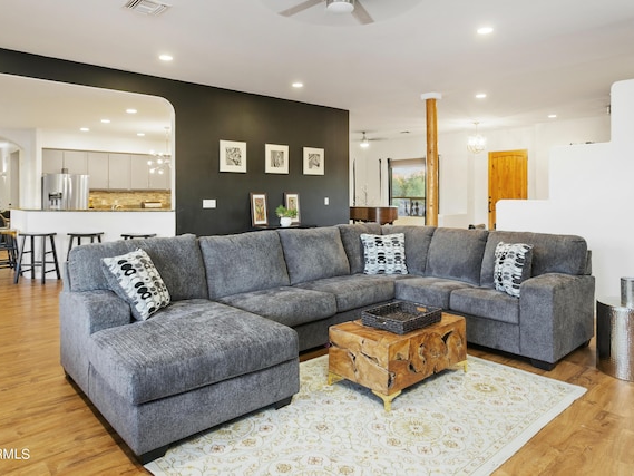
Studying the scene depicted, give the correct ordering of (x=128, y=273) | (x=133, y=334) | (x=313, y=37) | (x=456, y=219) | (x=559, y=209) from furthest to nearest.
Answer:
(x=456, y=219) → (x=559, y=209) → (x=313, y=37) → (x=128, y=273) → (x=133, y=334)

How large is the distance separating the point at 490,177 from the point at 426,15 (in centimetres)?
731

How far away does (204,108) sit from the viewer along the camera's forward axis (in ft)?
19.4

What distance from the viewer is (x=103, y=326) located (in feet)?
8.19

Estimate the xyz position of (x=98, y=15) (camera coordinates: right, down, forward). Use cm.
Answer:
(-174, -177, 357)

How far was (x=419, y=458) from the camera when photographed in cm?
207

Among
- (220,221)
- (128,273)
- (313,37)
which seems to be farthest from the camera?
(220,221)

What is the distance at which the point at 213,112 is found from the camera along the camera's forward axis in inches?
237

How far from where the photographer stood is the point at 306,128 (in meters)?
7.18

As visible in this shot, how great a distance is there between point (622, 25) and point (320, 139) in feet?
14.1

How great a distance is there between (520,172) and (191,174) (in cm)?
717

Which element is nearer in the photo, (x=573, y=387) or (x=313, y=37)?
(x=573, y=387)

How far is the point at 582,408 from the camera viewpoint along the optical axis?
2579 mm

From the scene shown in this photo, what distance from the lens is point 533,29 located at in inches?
159

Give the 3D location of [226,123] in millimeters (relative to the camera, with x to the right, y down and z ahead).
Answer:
(-1234, -1567, 6160)

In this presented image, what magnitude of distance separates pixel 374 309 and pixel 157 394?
1.51 metres

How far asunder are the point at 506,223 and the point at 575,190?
0.87m

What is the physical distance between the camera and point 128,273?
2737 millimetres

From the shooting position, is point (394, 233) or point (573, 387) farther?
point (394, 233)

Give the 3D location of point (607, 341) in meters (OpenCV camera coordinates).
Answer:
(1.93, 0.69, 3.06)

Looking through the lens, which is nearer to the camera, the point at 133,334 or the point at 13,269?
the point at 133,334

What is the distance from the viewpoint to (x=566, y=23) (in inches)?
155

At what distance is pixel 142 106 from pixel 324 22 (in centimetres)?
413
